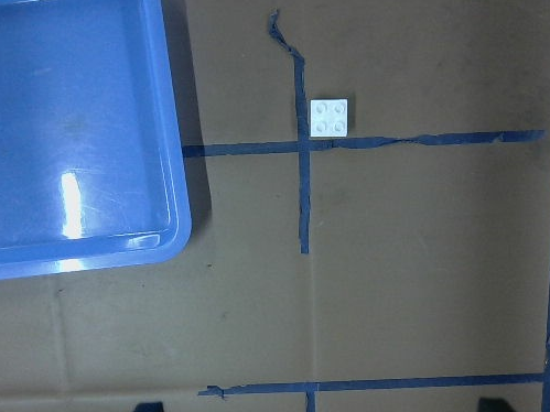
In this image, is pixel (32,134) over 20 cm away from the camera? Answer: Yes.
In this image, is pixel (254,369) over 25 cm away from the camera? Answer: Yes.
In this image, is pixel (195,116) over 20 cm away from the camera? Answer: Yes.
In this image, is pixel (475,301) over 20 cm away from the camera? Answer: Yes.
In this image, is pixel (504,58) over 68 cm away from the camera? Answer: No.
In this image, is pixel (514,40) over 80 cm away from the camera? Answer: No.
